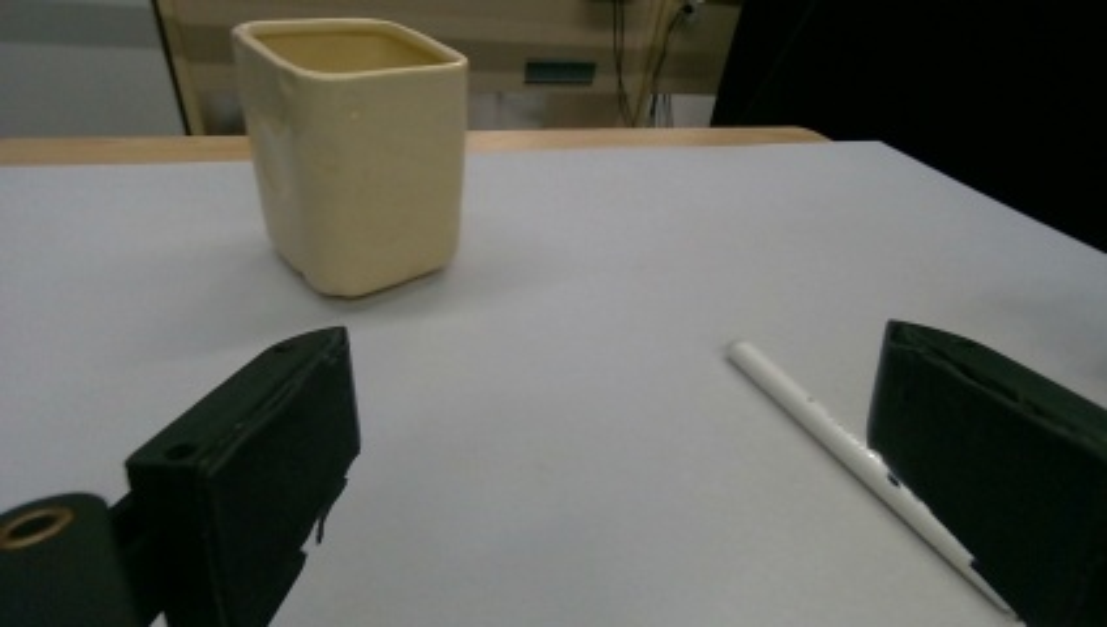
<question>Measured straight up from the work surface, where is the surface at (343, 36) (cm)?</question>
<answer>It's 10.6 cm up.</answer>
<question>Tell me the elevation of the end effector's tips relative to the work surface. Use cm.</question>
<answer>The drop is 10.8 cm.</answer>
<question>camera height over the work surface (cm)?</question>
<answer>It's 18.0 cm up.</answer>
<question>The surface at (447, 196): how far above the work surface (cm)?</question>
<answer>Its height is 5.0 cm.</answer>
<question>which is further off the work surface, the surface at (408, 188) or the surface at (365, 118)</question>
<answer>It's the surface at (365, 118).</answer>
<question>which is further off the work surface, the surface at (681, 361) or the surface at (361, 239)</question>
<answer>It's the surface at (361, 239).</answer>
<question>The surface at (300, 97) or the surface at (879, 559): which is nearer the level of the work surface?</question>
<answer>It's the surface at (879, 559).</answer>
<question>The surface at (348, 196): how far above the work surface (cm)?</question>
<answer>Its height is 6.2 cm.</answer>
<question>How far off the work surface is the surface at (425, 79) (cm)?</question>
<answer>Its height is 10.8 cm.</answer>
